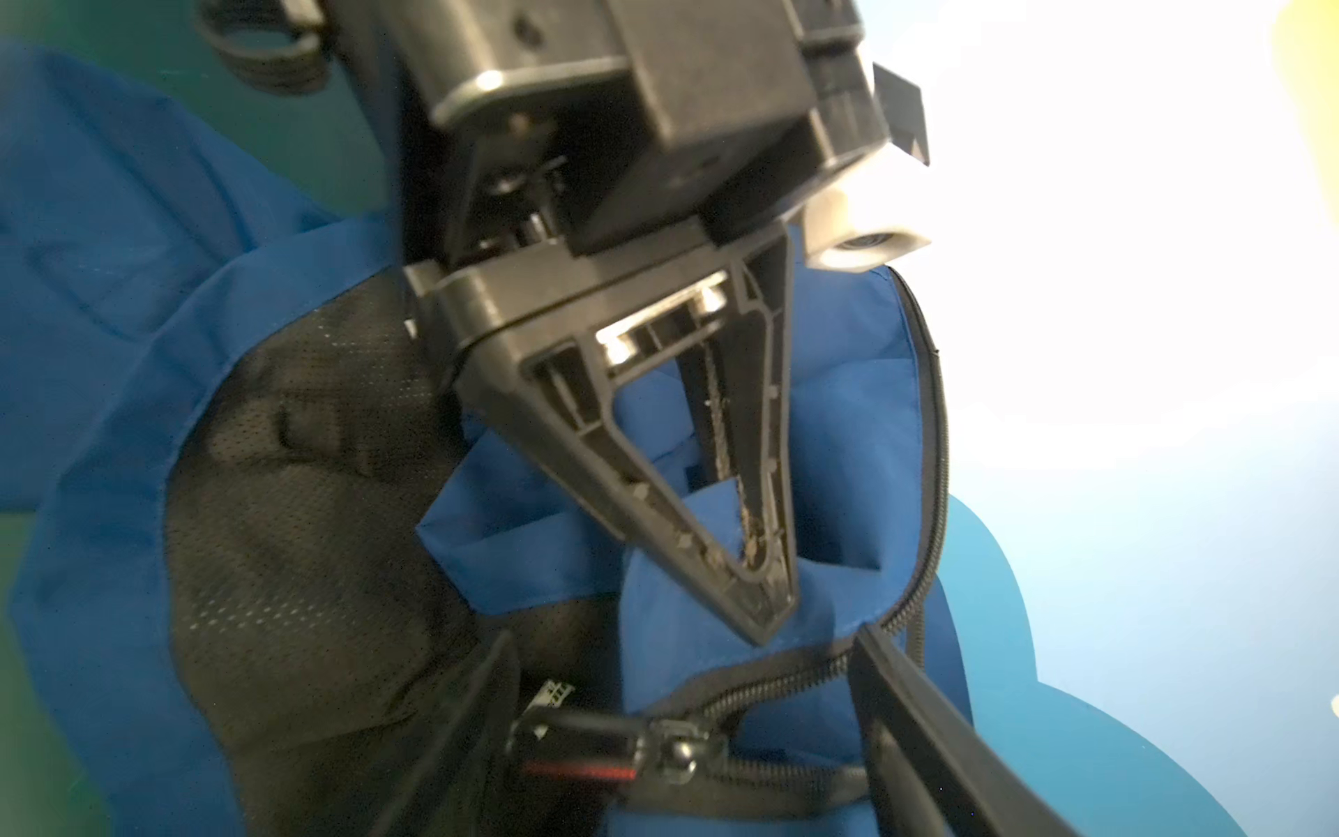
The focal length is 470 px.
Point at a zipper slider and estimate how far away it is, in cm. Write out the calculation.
Position in the image: (593, 759)
Edge pixels: (510, 737), (713, 758)
Size in the image = √((713 − 510)² + (758 − 737)²) = 204 px
Physical size ≈ 3.9 cm
Distance from the camera = focal length × physical size / size in the image = 470 × 3.9 / 204 = 9.0 cm
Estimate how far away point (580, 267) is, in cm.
7.7
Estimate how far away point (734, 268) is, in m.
0.089
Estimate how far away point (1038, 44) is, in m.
0.477
